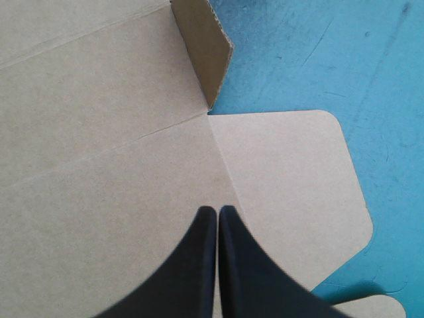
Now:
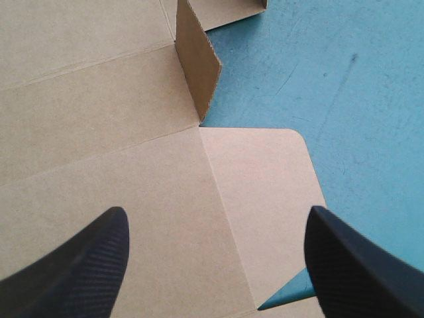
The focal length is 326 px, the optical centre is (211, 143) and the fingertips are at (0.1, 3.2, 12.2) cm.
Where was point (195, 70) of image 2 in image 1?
[198, 45]
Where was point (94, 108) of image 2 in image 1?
[79, 96]
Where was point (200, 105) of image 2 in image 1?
[207, 89]
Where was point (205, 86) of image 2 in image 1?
[213, 68]
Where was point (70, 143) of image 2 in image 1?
[56, 142]
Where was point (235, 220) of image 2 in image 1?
[256, 222]
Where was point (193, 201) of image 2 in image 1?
[206, 203]
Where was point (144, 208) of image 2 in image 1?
[149, 213]
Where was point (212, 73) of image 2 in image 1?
[221, 55]
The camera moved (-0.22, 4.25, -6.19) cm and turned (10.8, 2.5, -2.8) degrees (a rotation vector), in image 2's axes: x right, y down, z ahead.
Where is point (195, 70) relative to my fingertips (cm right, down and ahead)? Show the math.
In image 1: (198, 45)
Lens distortion: small
Corrected for the turn = (198, 45) rotated by (-10.8, -2.5, 2.8) degrees = (188, 108)
Disparity in y = 108 - 70 = 38 px
Pixels from centre = 108 - 143 = -35 px
Depth = (focal length × move down - pixels from centre × move ahead) / disparity = (326 × 4.25 - (-35) × (-6.19)) / 38 = (1385.5 - 216.65) / 38 = 1168.85 / 38 = 30.8 cm
Right of the camera = (x - centre x) × depth / focal length = (195 - 211) × 30.8 / 326 = -1.5 cm
Down from the camera = (y - centre y) × depth / focal length = (70 - 143) × 30.8 / 326 = -6.9 cm
Offset = (right, down, depth) - fingertips = (-1.5, -6.9, 30.8) - (0.1, 3.2, 12.2) = (-1.6, -10.1, 18.6) cm
Between the fingers? no
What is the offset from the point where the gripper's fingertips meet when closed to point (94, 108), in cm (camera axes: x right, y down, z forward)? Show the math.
In image 1: (79, 96)
Lens distortion: small
Corrected for the turn = (79, 96) rotated by (-10.8, -2.5, 2.8) degrees = (65, 151)
Disparity in y = 151 - 108 = 43 px
Pixels from centre = 151 - 143 = 8 px
Depth = (focal length × move down - pixels from centre × move ahead) / disparity = (326 × 4.25 - 8 × (-6.19)) / 43 = (1385.5 - (-49.52)) / 43 = 1435.02 / 43 = 33.4 cm
Right of the camera = (x - centre x) × depth / focal length = (94 - 211) × 33.4 / 326 = -12.0 cm
Down from the camera = (y - centre y) × depth / focal length = (108 - 143) × 33.4 / 326 = -3.6 cm
Offset = (right, down, depth) - fingertips = (-12.0, -3.6, 33.4) - (0.1, 3.2, 12.2) = (-12.1, -6.8, 21.2) cm
Between the fingers? no
